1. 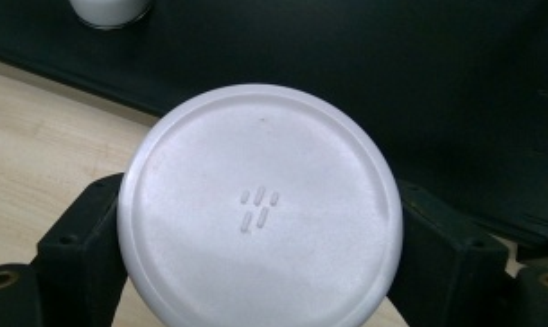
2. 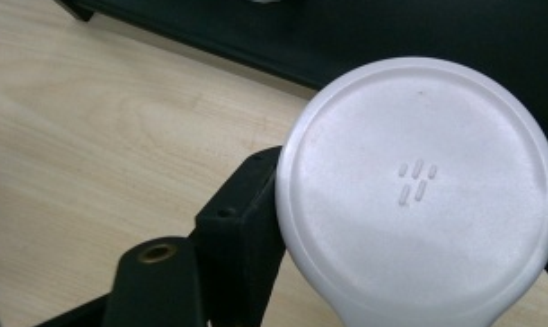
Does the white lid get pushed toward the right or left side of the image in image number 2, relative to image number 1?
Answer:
right
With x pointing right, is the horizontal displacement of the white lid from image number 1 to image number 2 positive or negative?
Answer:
positive
